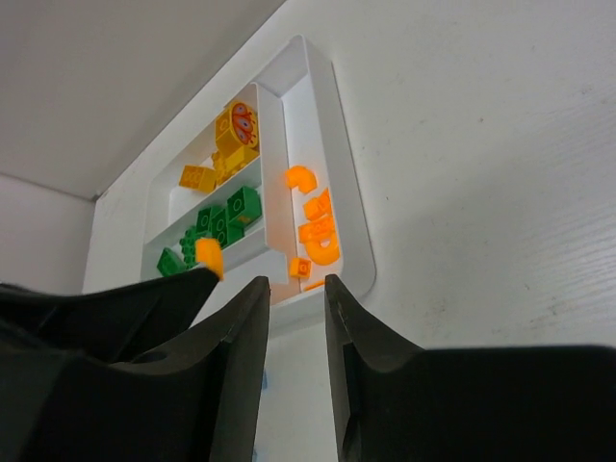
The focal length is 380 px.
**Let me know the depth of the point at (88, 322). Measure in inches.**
Roughly 7.7 inches from the viewpoint.

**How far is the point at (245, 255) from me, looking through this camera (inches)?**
About 15.5 inches from the camera.

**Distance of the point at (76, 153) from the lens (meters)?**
Maybe 0.768 meters.

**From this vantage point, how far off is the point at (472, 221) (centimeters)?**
That's 25.0 centimeters.

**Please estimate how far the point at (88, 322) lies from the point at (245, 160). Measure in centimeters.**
About 24.4 centimeters apart.

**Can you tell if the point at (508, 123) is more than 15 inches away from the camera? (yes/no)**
no

